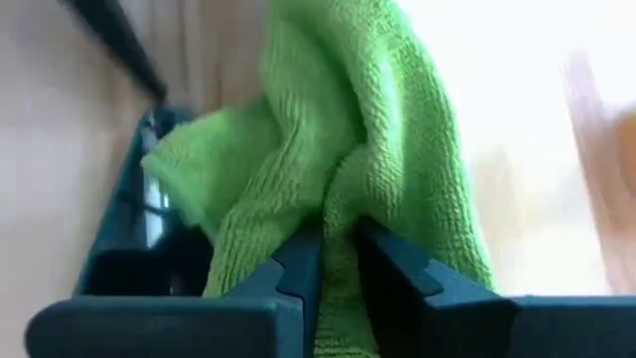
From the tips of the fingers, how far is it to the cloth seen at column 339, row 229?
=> 1.3 centimeters.
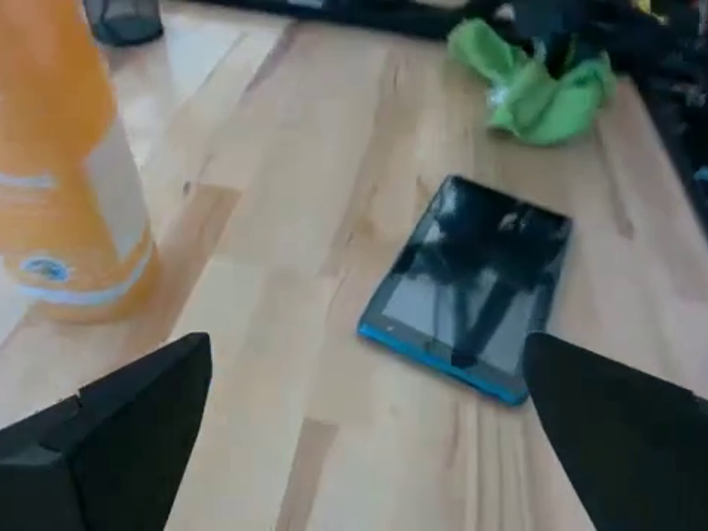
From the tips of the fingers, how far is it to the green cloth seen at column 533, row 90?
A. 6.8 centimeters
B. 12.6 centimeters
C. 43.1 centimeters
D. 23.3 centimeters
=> C
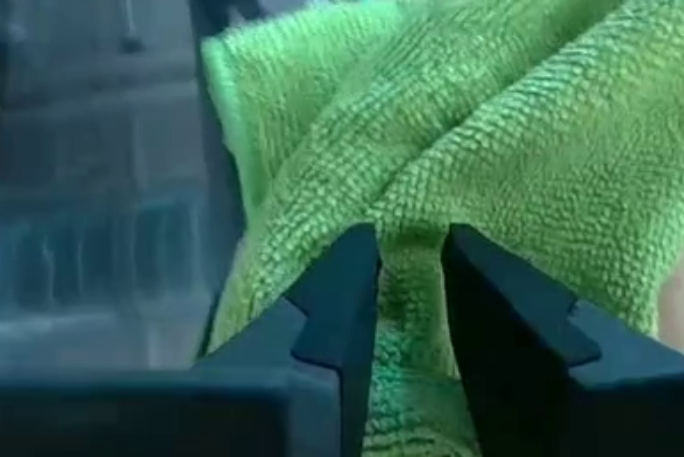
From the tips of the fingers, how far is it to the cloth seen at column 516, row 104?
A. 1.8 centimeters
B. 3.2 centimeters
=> B
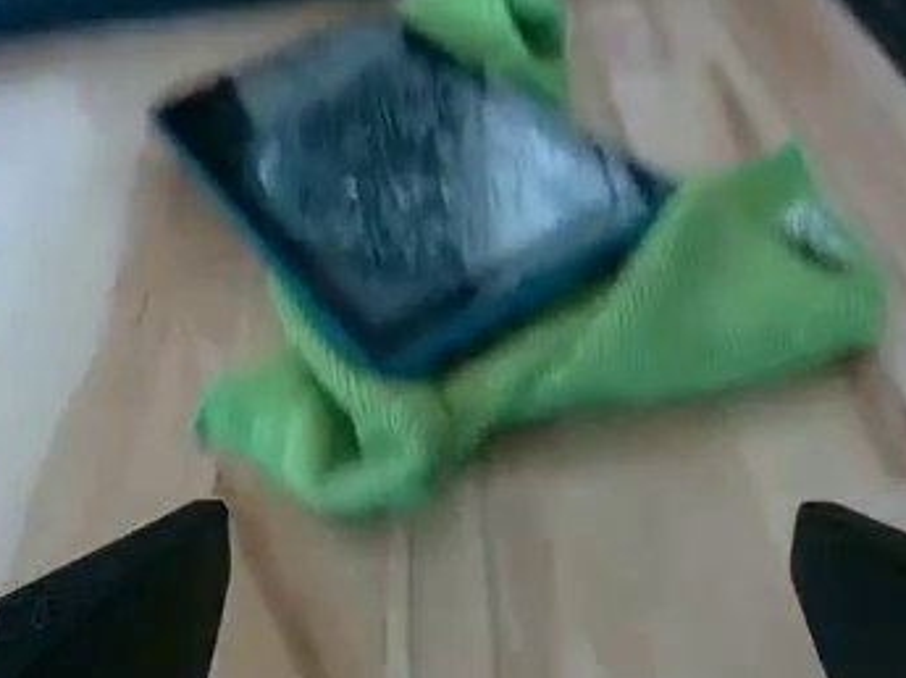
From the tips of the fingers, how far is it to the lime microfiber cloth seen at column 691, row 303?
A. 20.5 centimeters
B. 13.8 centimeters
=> B
